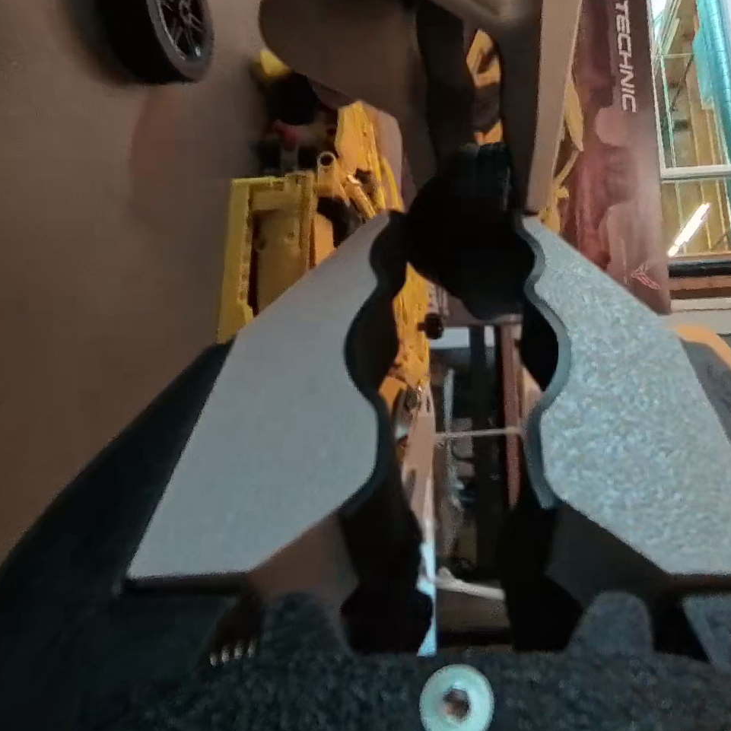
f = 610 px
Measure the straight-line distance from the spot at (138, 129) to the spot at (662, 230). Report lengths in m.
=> 0.514
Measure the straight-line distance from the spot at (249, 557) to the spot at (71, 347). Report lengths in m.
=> 0.127
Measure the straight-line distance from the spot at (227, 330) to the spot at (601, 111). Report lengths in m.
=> 0.486
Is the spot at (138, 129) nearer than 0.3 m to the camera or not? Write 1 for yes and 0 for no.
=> 1
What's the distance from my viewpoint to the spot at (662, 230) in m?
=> 0.556
